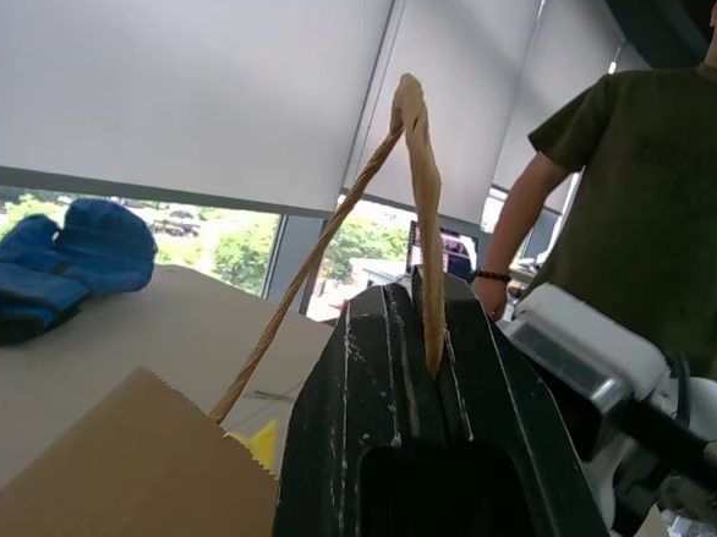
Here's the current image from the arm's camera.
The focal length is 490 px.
Operator: Please give distance of the dark green shirt at pixel (651, 176) from the handle at pixel (425, 190).
Robot: 999 millimeters
Operator: Compared with the handle at pixel (425, 190), is the dark green shirt at pixel (651, 176) closer to the camera? (Y/N)
Robot: N
Operator: i need the depth for the spot at pixel (492, 299)
Robot: 922 millimeters
Operator: For this photo, is the spot at pixel (50, 338) or the spot at pixel (175, 181) closer to the camera?
Robot: The spot at pixel (50, 338)
Operator: Checking: how far is the spot at pixel (6, 273) from my camera right now?
Robot: 487 millimeters
Operator: Report the depth value at the spot at pixel (116, 191).
Robot: 927 millimeters
Operator: From where this photo was taken, how far away is the spot at pixel (618, 389)?
Robot: 134 millimeters
